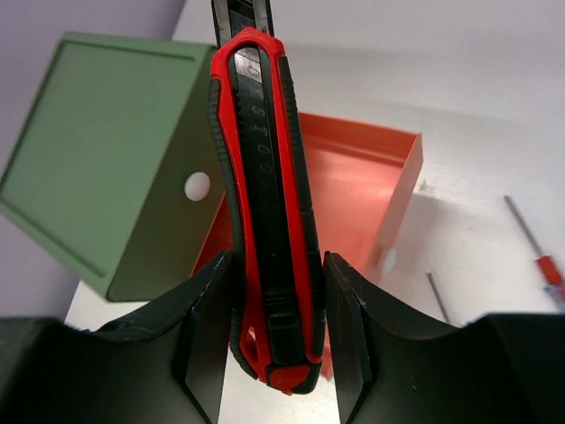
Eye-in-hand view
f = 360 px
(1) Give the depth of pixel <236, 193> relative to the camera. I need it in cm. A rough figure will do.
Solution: Looks like 13 centimetres.
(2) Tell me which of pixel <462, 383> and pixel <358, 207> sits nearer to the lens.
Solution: Pixel <462, 383> sits closer.
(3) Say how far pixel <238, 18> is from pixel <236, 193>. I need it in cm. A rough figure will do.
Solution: I get 7 centimetres.
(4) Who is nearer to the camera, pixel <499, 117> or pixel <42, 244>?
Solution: It's pixel <42, 244>.
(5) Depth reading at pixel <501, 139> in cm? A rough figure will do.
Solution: Roughly 34 centimetres.
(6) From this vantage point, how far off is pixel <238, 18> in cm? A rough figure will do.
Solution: Somewhere near 13 centimetres.
